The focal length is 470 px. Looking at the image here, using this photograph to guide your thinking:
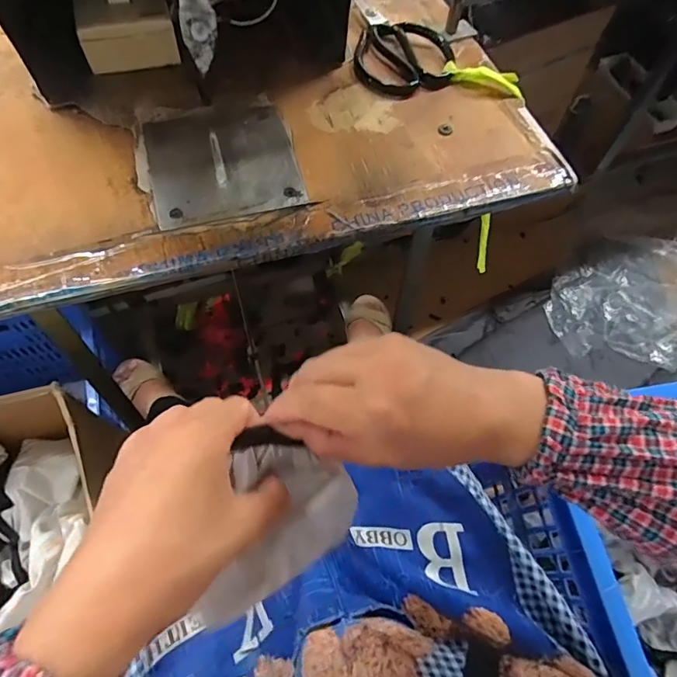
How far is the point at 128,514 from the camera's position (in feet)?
0.69

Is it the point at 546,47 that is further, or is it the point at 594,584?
the point at 546,47

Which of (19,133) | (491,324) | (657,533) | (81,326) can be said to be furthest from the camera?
(491,324)

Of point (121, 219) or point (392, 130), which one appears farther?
point (392, 130)

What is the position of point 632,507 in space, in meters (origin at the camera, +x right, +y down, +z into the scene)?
(0.162, 0.093, 0.260)

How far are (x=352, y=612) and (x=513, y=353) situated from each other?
938 millimetres

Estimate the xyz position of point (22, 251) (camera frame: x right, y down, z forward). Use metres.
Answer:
(-0.247, -0.068, 0.368)

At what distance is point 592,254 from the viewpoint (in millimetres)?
1400

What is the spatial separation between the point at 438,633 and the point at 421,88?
51.8cm

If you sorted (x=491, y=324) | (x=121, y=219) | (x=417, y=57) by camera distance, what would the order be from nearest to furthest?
(x=121, y=219) < (x=417, y=57) < (x=491, y=324)

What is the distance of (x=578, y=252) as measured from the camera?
1366 millimetres

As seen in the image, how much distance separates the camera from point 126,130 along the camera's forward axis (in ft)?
1.42

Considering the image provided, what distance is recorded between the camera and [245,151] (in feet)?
1.41

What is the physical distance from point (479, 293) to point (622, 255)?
416 mm

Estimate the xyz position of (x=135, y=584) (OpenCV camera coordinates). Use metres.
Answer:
(-0.084, 0.102, 0.195)

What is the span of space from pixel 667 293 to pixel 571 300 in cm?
26.9

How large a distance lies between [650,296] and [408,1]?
1074 millimetres

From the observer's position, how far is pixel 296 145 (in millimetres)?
437

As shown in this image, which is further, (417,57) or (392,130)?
(417,57)

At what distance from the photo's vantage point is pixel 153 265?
0.37 meters

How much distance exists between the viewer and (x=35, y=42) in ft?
1.56

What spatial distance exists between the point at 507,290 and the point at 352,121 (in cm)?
98.0

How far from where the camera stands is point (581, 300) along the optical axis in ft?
4.12
